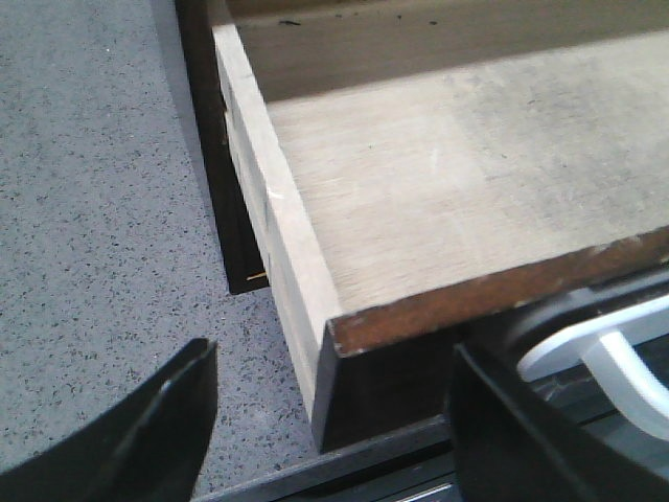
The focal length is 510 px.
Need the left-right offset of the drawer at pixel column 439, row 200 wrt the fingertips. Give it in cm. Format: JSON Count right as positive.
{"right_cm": 4.9}
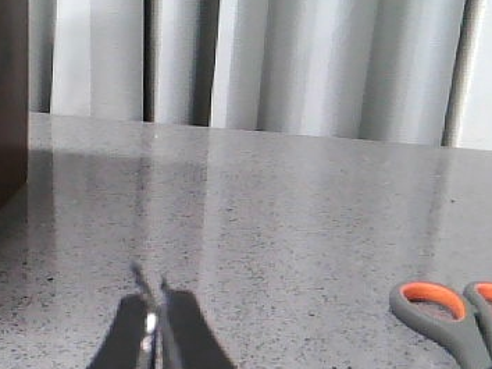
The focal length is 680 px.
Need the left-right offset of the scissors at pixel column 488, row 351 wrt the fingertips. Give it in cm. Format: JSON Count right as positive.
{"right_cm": 16.3}
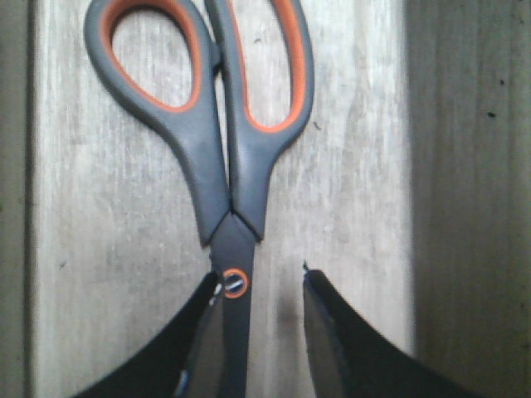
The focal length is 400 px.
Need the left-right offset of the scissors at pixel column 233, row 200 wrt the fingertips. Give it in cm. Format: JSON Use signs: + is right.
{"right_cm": -1.3}
